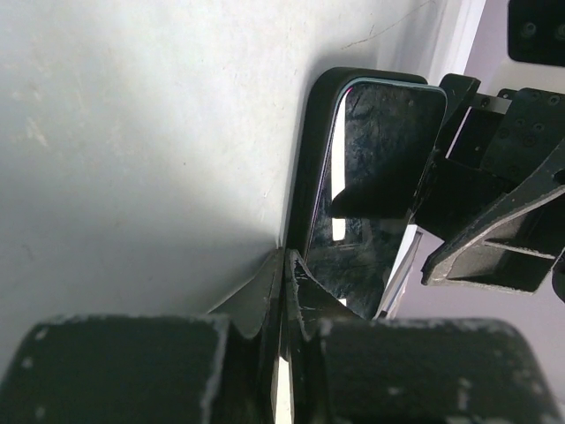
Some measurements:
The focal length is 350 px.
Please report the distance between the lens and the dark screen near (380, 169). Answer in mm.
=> Around 162 mm.
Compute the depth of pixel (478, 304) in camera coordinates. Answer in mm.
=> Depth: 722 mm.
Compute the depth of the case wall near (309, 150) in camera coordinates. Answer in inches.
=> It's about 5.4 in away.
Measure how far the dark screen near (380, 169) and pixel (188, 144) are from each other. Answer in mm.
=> Around 101 mm.
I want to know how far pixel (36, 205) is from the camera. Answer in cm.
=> I'd estimate 6.2 cm.
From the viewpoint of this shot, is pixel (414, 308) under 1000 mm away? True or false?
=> true
